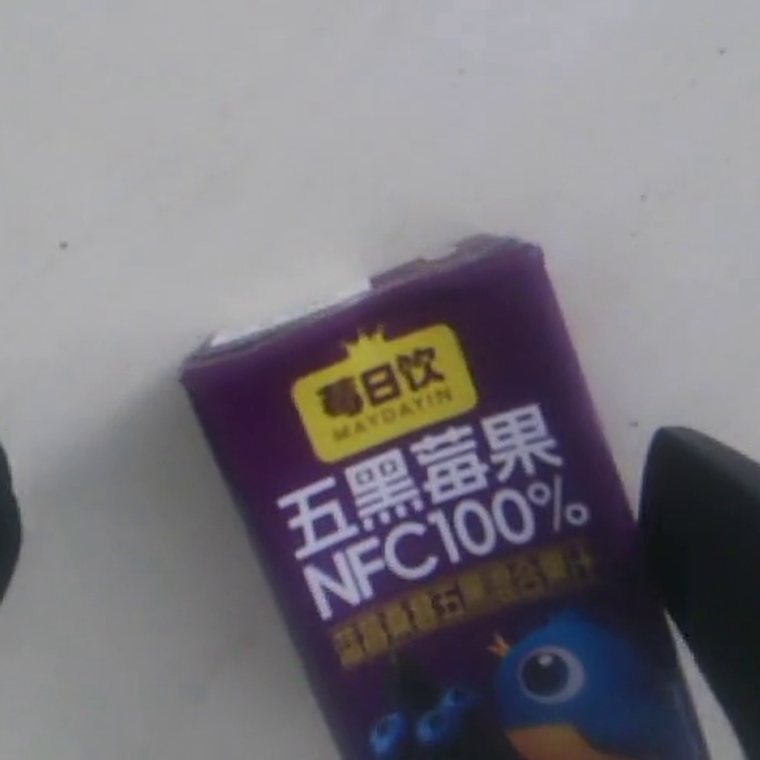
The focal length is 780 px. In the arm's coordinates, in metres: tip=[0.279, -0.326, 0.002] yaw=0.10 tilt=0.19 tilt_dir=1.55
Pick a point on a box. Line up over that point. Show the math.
Box: at (437, 524)
Where the gripper would land: (341, 552)
Error right in the picture ≈ 0.012 m
Error up in the picture ≈ 0.011 m
Picture right, in the arm's axes = (cos(yaw), sin(yaw)) = (cos(0.10), sin(0.10)) = (0.995, 0.100)
Picture up, in the arm's axes = (-sin(yaw), cos(yaw)) = (-0.100, 0.995)
Move = error right × picture right + error up × picture up = 0.012 × (0.995, 0.100) + 0.011 × (-0.100, 0.995) = (0.011, 0.012) m
Target = tip + move = (0.279, -0.326) + (0.011, 0.012) = (0.290, -0.314) m
Length of the move = √(0.011² + 0.012²) = 0.016 m
Already lined up (within 0.02 m)? 0.016 < 0.02, so yes
